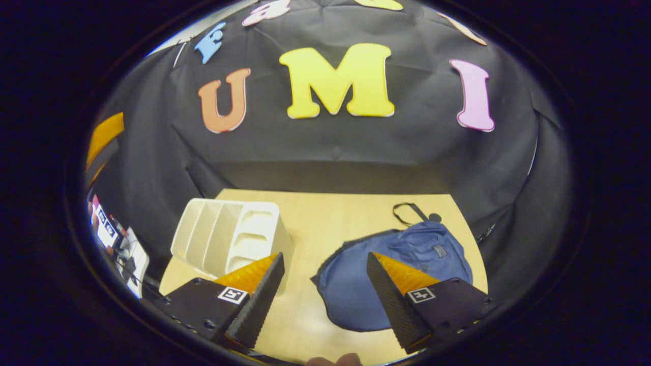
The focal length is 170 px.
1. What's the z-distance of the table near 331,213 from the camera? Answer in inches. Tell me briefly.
24.3 inches, roughly.
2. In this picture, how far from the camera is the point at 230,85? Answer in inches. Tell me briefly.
Roughly 17.3 inches from the viewpoint.
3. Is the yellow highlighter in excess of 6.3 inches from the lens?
The camera can't see the yellow highlighter from here.
